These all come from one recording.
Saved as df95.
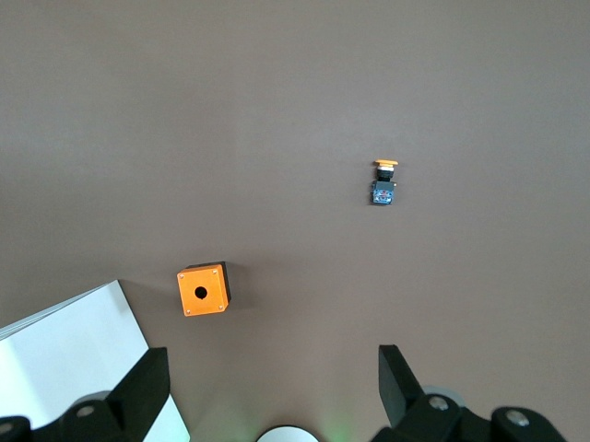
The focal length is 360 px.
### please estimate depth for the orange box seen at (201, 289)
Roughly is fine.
Looks like 617 mm.

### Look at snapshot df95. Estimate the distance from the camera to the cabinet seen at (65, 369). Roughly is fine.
Looks like 469 mm.

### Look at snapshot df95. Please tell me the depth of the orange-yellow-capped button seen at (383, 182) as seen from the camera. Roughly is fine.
Maybe 622 mm.

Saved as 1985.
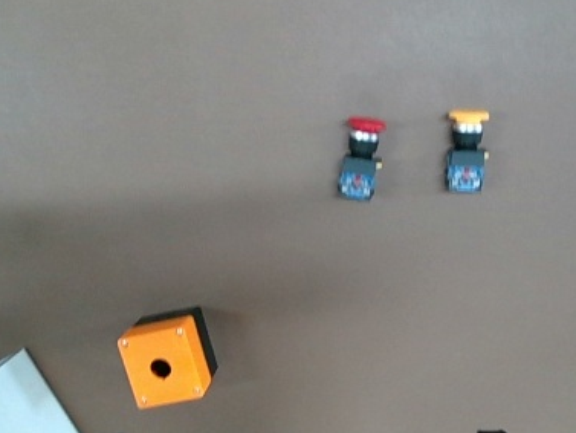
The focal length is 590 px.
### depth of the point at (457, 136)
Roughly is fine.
About 562 mm.

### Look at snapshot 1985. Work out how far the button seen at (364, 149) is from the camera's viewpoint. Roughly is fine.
That's 574 mm.

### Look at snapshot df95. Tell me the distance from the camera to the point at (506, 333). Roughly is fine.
Close to 674 mm.

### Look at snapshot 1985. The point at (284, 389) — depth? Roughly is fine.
It's 660 mm away.

